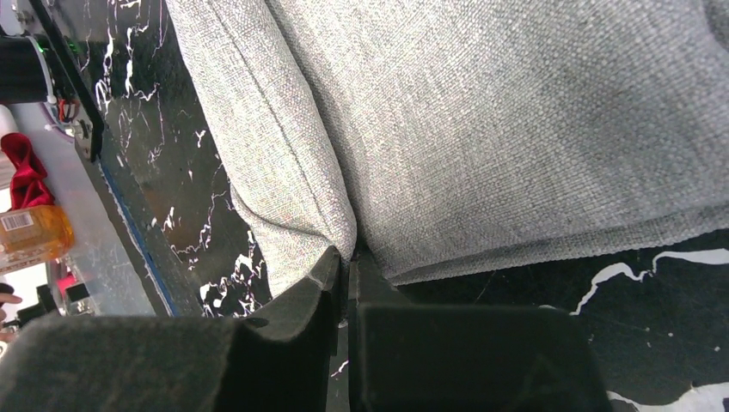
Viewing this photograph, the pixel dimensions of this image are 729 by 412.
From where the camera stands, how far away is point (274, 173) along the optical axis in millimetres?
147

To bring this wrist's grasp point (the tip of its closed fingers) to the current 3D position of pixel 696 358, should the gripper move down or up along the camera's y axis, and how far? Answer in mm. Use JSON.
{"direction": "down", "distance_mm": 19}

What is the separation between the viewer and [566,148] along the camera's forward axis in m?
0.091

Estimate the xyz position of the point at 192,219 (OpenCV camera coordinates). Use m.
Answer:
(-0.124, 0.007, 0.268)

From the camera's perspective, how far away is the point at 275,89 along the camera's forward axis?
139 mm

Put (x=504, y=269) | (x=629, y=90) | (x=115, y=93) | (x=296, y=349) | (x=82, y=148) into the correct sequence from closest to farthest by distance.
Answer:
(x=296, y=349) → (x=629, y=90) → (x=504, y=269) → (x=115, y=93) → (x=82, y=148)

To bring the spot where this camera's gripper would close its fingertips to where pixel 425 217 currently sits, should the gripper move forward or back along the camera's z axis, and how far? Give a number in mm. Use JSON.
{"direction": "back", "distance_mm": 24}

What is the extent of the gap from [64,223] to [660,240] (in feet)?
2.529

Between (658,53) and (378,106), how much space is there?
7.7 cm

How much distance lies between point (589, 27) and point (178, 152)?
0.811ft

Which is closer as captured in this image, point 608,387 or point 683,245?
point 683,245

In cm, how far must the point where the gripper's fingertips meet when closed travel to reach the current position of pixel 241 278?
12.0

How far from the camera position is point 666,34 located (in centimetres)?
7.1

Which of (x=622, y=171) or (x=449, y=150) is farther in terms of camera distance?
(x=449, y=150)

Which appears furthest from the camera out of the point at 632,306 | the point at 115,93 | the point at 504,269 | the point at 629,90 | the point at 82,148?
the point at 82,148

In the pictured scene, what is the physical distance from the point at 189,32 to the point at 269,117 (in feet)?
0.184

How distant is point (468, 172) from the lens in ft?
0.365

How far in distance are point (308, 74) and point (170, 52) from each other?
0.428 feet

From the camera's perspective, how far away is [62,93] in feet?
1.236

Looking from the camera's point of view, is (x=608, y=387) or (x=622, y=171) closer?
(x=622, y=171)

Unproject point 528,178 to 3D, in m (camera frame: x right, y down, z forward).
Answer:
(0.043, -0.008, 0.099)

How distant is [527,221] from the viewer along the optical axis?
102 millimetres

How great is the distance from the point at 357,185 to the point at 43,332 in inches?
4.53

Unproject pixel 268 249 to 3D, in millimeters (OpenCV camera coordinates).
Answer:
(-43, 17, 165)

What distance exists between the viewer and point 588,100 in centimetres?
8.4

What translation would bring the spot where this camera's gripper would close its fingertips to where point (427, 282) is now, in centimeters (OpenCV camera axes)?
(3.2, 1.1, -0.6)

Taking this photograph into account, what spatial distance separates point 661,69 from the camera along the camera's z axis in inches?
2.87
